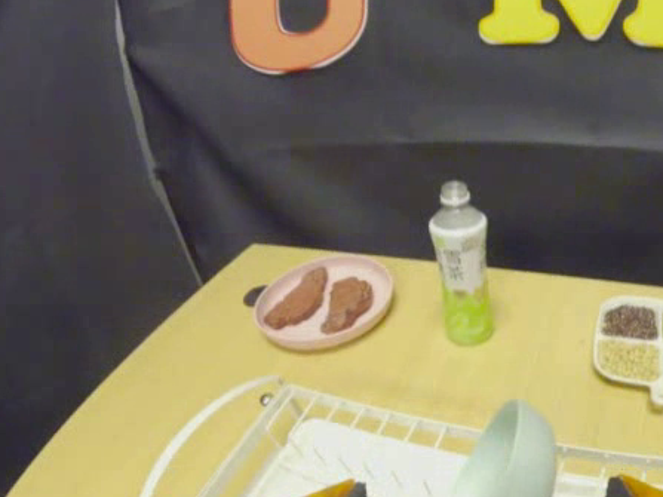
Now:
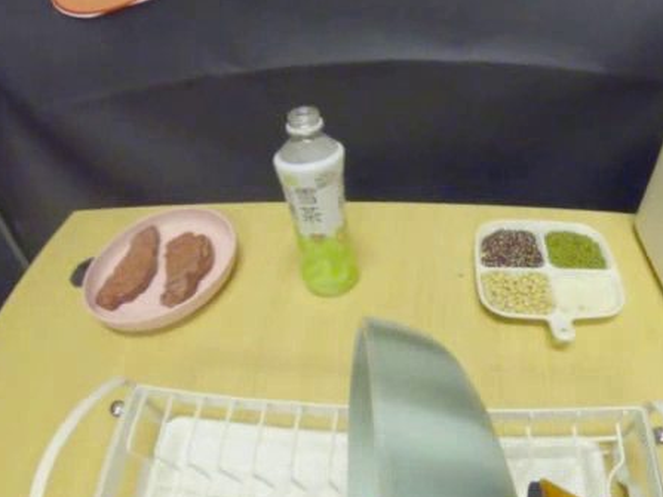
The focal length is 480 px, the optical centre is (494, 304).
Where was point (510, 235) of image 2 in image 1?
[632, 310]
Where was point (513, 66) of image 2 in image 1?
[648, 151]
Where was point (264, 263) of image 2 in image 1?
[414, 311]
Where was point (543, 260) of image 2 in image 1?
[657, 334]
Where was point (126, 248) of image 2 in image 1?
[297, 282]
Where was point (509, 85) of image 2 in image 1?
[644, 169]
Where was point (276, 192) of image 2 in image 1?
[430, 251]
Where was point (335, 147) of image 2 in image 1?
[480, 218]
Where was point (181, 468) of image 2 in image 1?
[306, 454]
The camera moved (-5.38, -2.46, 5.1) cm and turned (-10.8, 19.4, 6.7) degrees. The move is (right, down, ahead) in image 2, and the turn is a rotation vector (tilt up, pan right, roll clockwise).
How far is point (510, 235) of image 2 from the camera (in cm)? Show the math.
In image 1: (632, 310)
Lens distortion: too large to triangulate
Estimated depth ≈ 59.0 cm
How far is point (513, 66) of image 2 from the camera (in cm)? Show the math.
In image 1: (648, 151)
Lens distortion: too large to triangulate
Estimated depth ≈ 54.7 cm
